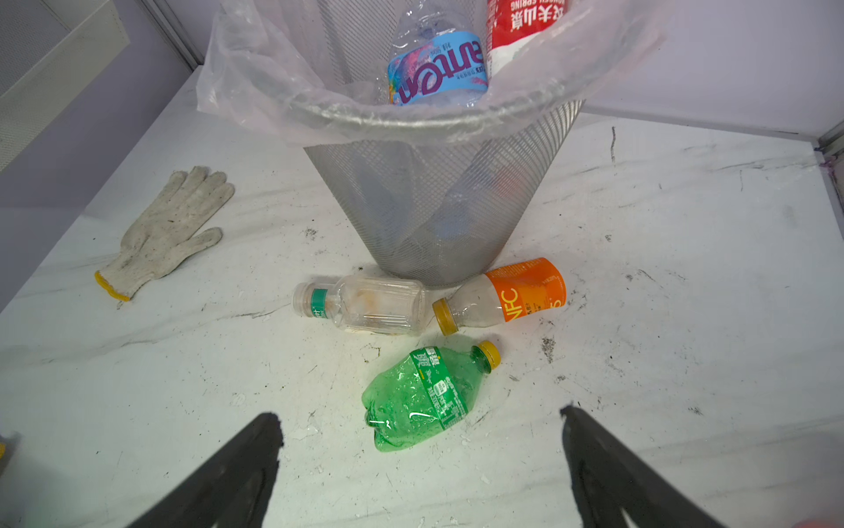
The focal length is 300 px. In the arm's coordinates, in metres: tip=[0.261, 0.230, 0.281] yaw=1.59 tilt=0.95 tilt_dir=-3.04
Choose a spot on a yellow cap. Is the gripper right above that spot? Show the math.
Yellow cap: pixel (441, 306)
Where the gripper would land: (440, 420)
Error right in the image ≈ 0.006 m
Error up in the image ≈ 0.109 m
Image right, in the arm's axes = (cos(yaw), sin(yaw)) = (cos(1.59), sin(1.59)) = (-0.019, 1.000)
Image up, in the arm's axes = (-sin(yaw), cos(yaw)) = (-1.000, -0.019)
Move = error right × image right + error up × image up = 0.006 × (-0.019, 1.000) + 0.109 × (-1.000, -0.019) = (-0.109, 0.004) m
Target = tip + move = (0.261, 0.230) + (-0.109, 0.004) = (0.152, 0.234) m
Distance to move = √((-0.109)² + 0.004²) = 0.109 m
Lined up (within 0.02 m)? 0.109 ≥ 0.02, so no
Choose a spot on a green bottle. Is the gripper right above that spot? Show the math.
Green bottle: pixel (417, 398)
Where the gripper would land: (440, 420)
Error right in the image ≈ -0.022 m
Error up in the image ≈ 0.018 m
Image right, in the arm's axes = (cos(yaw), sin(yaw)) = (cos(1.59), sin(1.59)) = (-0.019, 1.000)
Image up, in the arm's axes = (-sin(yaw), cos(yaw)) = (-1.000, -0.019)
Move = error right × image right + error up × image up = -0.022 × (-0.019, 1.000) + 0.018 × (-1.000, -0.019) = (-0.018, -0.022) m
Target = tip + move = (0.261, 0.230) + (-0.018, -0.022) = (0.243, 0.208) m
Distance to move = √((-0.018)² + (-0.022)²) = 0.028 m
Lined up (within 0.02 m)? 0.028 ≥ 0.02, so no
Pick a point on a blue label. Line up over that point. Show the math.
Blue label: pixel (441, 67)
Where the gripper would land: (440, 420)
Error right in the image ≈ 0.019 m
Error up in the image ≈ 0.247 m
Image right, in the arm's axes = (cos(yaw), sin(yaw)) = (cos(1.59), sin(1.59)) = (-0.019, 1.000)
Image up, in the arm's axes = (-sin(yaw), cos(yaw)) = (-1.000, -0.019)
Move = error right × image right + error up × image up = 0.019 × (-0.019, 1.000) + 0.247 × (-1.000, -0.019) = (-0.247, 0.014) m
Target = tip + move = (0.261, 0.230) + (-0.247, 0.014) = (0.014, 0.244) m
Distance to move = √((-0.247)² + 0.014²) = 0.247 m
Lined up already (within 0.02 m)? 0.247 ≥ 0.02, so no
